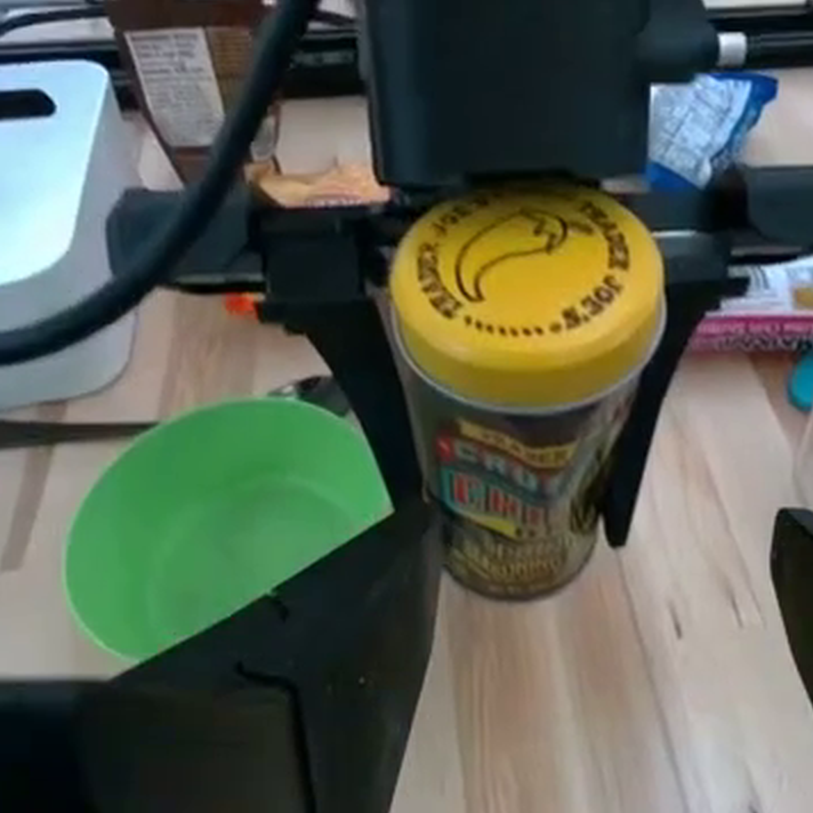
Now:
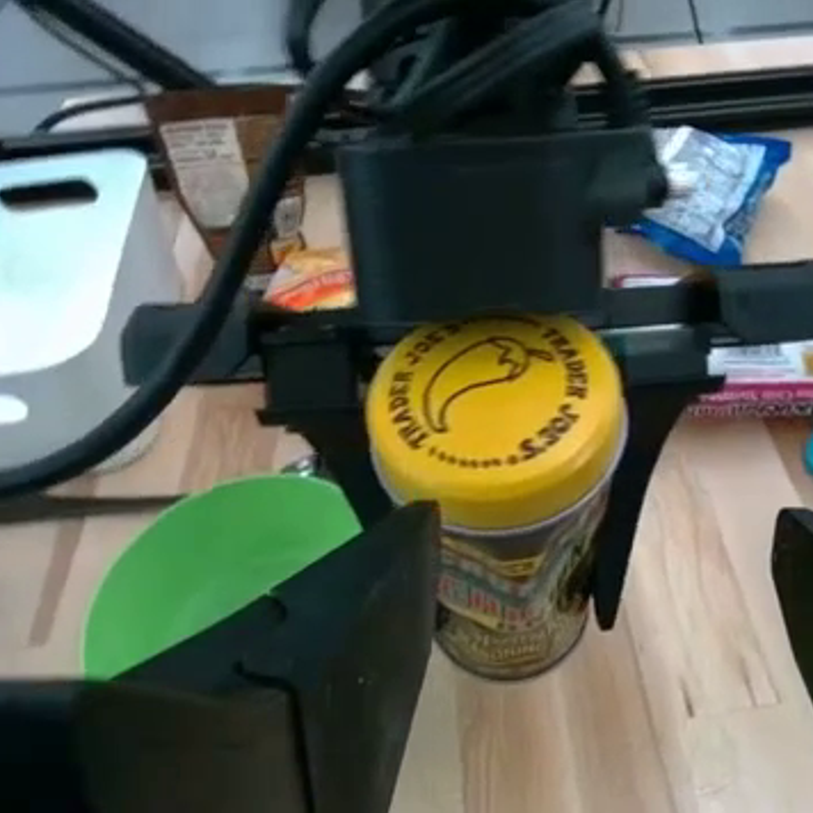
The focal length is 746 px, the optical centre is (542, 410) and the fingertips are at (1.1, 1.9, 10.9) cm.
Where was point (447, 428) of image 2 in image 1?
[481, 297]
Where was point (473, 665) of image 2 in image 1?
[481, 584]
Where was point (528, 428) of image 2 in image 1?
[569, 296]
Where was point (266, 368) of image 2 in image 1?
[265, 262]
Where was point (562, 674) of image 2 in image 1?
[568, 601]
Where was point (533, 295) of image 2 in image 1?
[577, 153]
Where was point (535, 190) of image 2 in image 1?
[582, 37]
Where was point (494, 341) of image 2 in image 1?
[527, 213]
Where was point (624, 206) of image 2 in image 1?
[676, 64]
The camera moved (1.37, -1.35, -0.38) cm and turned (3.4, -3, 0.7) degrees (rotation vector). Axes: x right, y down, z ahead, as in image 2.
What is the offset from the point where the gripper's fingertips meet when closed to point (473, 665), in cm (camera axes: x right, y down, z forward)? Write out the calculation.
In image 1: (481, 584)
Lens distortion: small
Corrected for the turn = (481, 584) rotated by (-3.4, 3, -0.7) degrees = (522, 631)
Parallax in x = 522 - 473 = 49 px
Pixels from centre = 522 - 542 = -20 px
Depth = (focal length * move right - pixels from centre * move ahead) / parallax = (746 * 1.37 - (-20) * (-0.38)) / 49 = (1022.02 - 7.6) / 49 = 1014.42 / 49 = 20.7 cm
Right of the camera = (x - centre x) * depth / focal length = (473 - 542) * 20.7 / 746 = -1.9 cm
Down from the camera = (y - centre y) * depth / focal length = (665 - 410) * 20.7 / 746 = 7.1 cm
From the fingertips = (right, down, depth) - fingertips = (-1.9, 7.1, 20.7) - (1.1, 1.9, 10.9) = (-3.0, 5.2, 9.8) cm
Between the fingers? no
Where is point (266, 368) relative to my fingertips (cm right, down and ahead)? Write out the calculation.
In image 1: (265, 262)
Lens distortion: small
Corrected for the turn = (265, 262) rotated by (-3.4, 3, -0.7) degrees = (310, 313)
Parallax in y = 313 - 368 = -55 px
Pixels from centre = 313 - 410 = -97 px
Depth = (focal length * move down - pixels from centre * move ahead) / parallax = (746 * (-1.35) - (-97) * (-0.38)) / (-55) = (-1007.1 - 36.86) / (-55) = -1043.96 / (-55) = 19.0 cm
Right of the camera = (x - centre x) * depth / focal length = (266 - 542) * 19.0 / 746 = -7.0 cm
Down from the camera = (y - centre y) * depth / focal length = (368 - 410) * 19.0 / 746 = -1.1 cm
From the fingertips = (right, down, depth) - fingertips = (-7.0, -1.1, 19.0) - (1.1, 1.9, 10.9) = (-8.1, -3.0, 8.1) cm
Between the fingers? no
